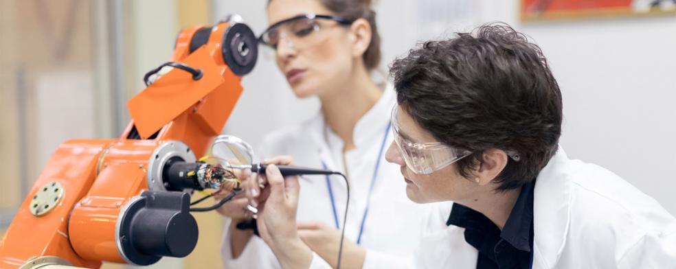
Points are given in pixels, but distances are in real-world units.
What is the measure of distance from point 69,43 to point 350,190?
1256 mm

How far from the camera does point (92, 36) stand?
7.49 feet

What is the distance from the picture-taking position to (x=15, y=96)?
201cm

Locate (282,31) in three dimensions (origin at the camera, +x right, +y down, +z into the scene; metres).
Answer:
(-0.16, -0.30, 1.69)

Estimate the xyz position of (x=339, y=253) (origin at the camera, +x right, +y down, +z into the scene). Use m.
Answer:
(0.00, 0.30, 1.46)

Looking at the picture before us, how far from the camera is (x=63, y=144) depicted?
120cm

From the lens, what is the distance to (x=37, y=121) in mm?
2111

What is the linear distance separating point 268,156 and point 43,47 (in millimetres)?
941

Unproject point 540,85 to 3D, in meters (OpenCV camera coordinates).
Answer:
(0.36, -0.09, 1.05)

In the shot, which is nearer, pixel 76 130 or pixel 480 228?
pixel 480 228

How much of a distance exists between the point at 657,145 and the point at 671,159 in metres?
0.06

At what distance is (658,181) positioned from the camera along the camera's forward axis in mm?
1969

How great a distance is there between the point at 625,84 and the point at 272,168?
136 centimetres

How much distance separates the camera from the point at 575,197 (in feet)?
3.62

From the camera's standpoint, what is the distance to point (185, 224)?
3.48 ft

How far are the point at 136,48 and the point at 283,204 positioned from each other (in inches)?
53.2

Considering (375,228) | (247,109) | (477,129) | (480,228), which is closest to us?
(477,129)

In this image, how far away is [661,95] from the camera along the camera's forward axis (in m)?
1.96

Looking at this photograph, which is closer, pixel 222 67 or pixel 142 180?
pixel 142 180

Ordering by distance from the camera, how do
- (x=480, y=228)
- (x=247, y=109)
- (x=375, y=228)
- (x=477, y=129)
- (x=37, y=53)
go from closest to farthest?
(x=477, y=129), (x=480, y=228), (x=375, y=228), (x=37, y=53), (x=247, y=109)

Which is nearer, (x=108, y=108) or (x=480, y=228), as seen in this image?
(x=480, y=228)

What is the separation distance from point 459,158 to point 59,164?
0.78 metres

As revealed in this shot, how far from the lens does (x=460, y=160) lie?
3.65ft
